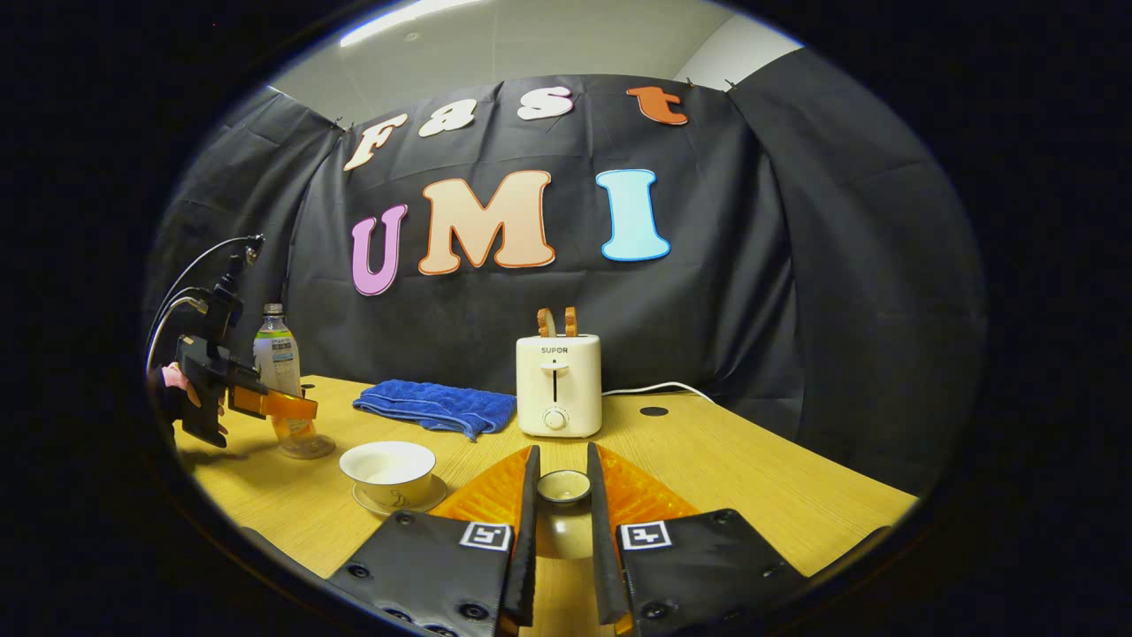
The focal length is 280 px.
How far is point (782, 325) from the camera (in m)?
0.599
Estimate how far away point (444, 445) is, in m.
0.365
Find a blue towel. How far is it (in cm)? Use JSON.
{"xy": [473, 412], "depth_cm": 47.2}
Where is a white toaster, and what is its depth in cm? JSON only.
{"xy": [555, 361], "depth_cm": 40.8}
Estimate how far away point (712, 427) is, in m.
0.406
